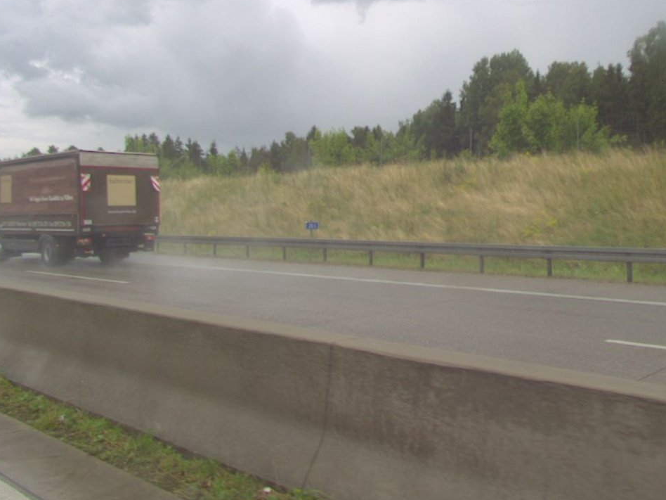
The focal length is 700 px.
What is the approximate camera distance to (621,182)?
2181 cm

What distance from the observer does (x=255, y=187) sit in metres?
37.0

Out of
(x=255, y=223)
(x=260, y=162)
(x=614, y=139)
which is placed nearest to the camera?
(x=614, y=139)

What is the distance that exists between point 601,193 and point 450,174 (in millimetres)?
7498

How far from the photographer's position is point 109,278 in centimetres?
1784

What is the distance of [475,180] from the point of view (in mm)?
26527

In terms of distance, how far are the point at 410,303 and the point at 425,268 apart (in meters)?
6.97

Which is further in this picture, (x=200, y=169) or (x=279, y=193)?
(x=279, y=193)

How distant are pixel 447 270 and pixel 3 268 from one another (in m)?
13.0

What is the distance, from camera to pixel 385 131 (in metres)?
35.7

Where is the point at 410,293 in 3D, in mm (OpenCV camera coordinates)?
(1478, 787, 13156)

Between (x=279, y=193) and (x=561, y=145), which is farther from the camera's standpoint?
(x=279, y=193)

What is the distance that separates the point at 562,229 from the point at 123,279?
12559 mm

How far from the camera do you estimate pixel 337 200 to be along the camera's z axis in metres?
30.5

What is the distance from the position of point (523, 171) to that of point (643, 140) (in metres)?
4.35

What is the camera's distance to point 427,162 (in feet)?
98.2

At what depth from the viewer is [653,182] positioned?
69.3ft

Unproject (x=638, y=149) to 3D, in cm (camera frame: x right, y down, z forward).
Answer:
(1051, -334, 2306)

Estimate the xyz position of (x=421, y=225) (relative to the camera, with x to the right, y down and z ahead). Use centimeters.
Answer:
(321, -86, 2525)

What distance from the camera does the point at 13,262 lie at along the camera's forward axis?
2401 centimetres

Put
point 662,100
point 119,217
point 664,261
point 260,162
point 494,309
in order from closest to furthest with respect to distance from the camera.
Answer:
point 494,309 < point 664,261 < point 119,217 < point 260,162 < point 662,100

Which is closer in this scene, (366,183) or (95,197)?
(95,197)

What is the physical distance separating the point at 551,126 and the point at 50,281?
63.4 feet
